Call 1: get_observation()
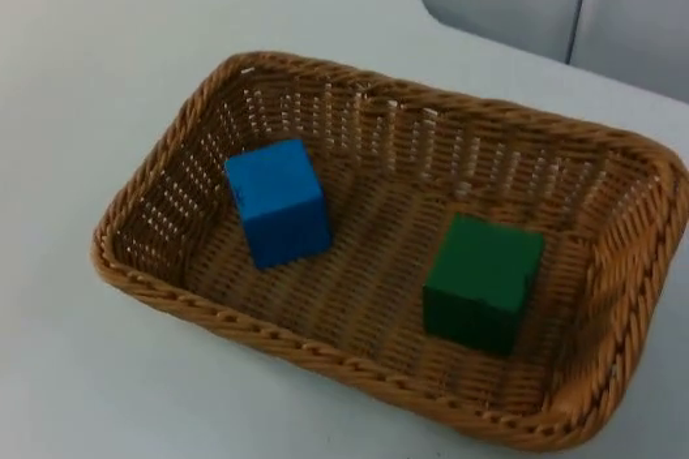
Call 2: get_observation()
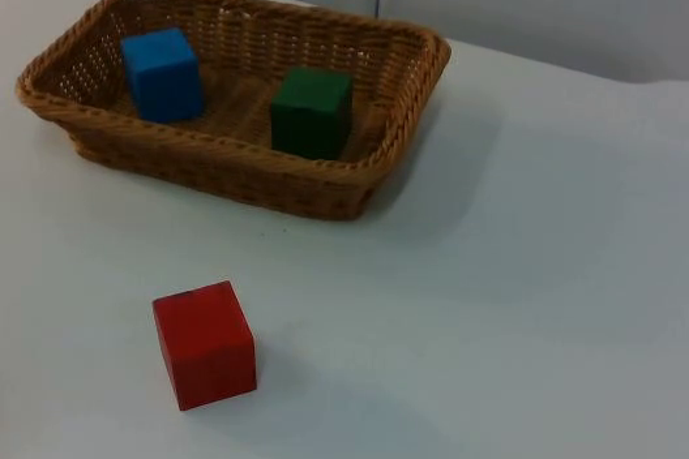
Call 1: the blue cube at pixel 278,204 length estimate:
70 mm.
